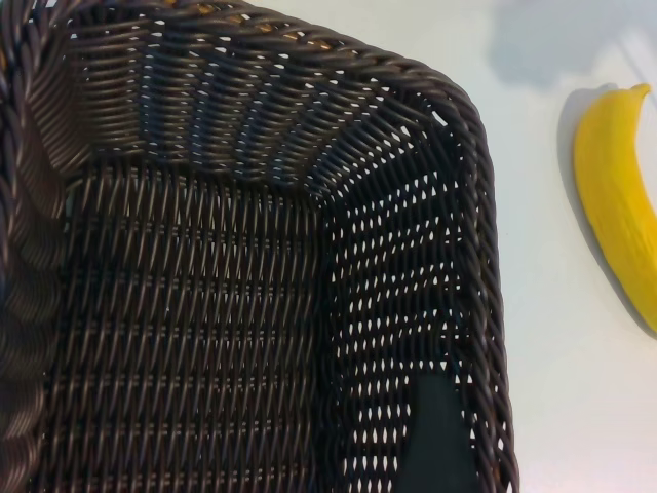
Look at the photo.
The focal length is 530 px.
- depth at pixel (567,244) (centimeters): 43.8
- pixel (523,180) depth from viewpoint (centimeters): 42.9
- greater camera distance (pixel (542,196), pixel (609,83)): pixel (609,83)
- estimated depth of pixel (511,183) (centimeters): 42.2
